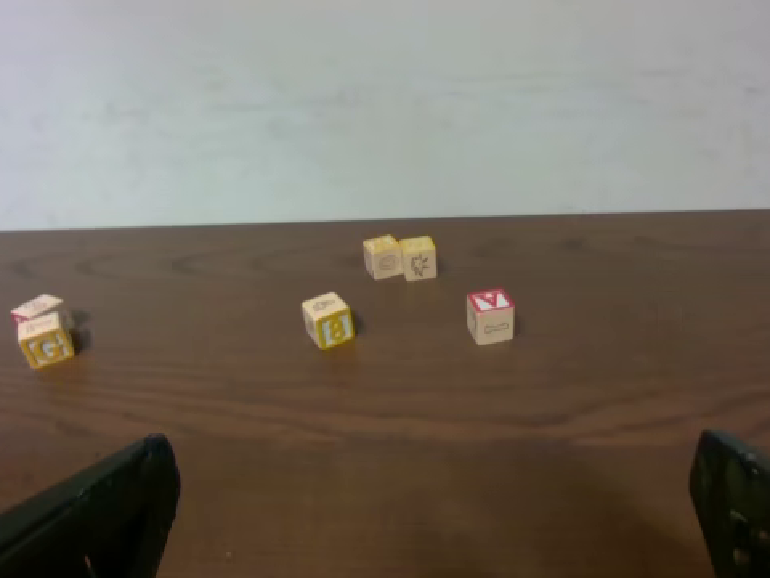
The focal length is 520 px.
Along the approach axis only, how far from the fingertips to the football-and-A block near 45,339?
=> 28.0cm
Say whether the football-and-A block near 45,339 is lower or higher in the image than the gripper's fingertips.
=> Higher
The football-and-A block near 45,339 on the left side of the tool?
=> Yep
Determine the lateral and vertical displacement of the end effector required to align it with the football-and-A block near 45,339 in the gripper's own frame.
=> Left by 30.1cm / down by 13.6cm
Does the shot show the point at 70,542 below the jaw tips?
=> Yep
